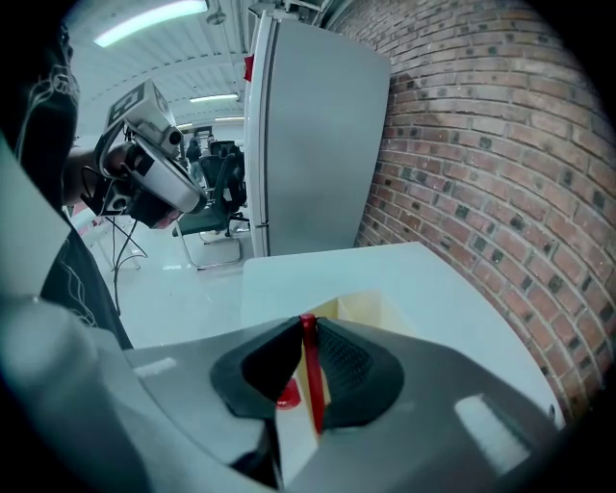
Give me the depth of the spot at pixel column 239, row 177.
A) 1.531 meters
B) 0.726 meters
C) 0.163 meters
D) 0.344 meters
A) 1.531 meters
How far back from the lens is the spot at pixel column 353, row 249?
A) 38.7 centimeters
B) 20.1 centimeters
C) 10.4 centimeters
A) 38.7 centimeters
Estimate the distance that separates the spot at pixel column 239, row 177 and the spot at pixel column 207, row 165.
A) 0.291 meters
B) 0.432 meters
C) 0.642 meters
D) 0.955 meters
B) 0.432 meters
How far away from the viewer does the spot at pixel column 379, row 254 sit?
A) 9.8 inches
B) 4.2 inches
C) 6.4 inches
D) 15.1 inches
D) 15.1 inches
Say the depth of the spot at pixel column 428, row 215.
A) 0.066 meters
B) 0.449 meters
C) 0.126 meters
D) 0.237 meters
B) 0.449 meters
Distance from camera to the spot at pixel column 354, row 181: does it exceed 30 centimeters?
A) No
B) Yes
B) Yes
